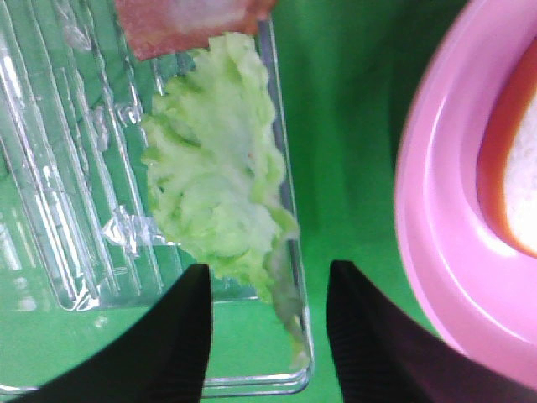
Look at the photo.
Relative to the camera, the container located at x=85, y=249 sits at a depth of 0.20 m.
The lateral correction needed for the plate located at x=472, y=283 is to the right.
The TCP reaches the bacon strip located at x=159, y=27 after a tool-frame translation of 0.04 m to the left, 0.07 m up and 0.06 m forward.
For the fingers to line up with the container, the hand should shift 0.08 m to the left.
